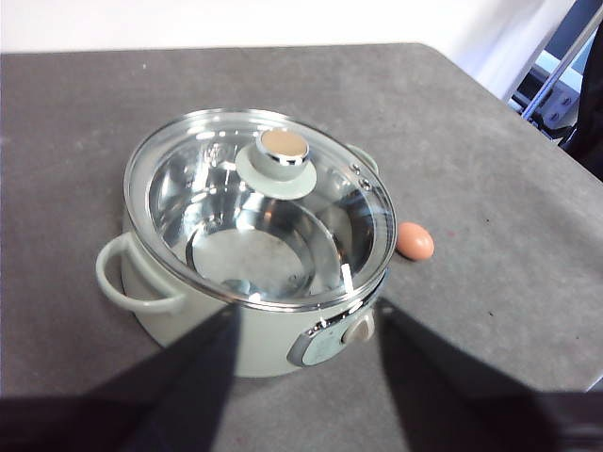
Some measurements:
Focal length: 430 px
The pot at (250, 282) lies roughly 31.7 cm from the fingertips.
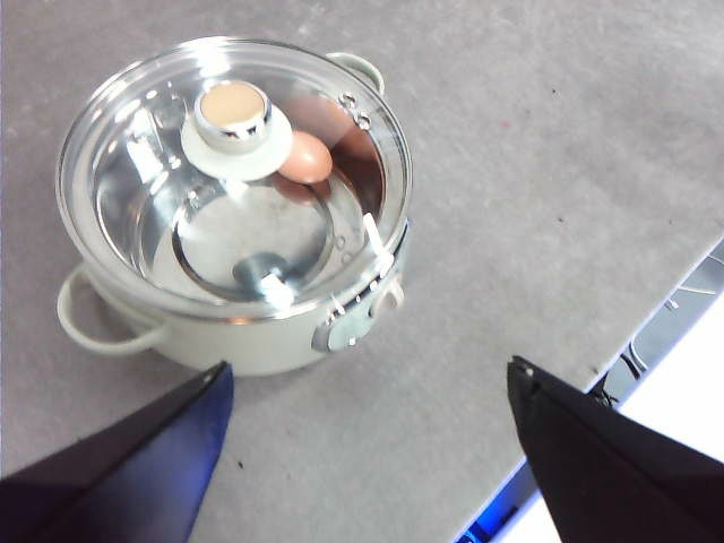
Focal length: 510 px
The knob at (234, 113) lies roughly 23.1 cm from the fingertips.
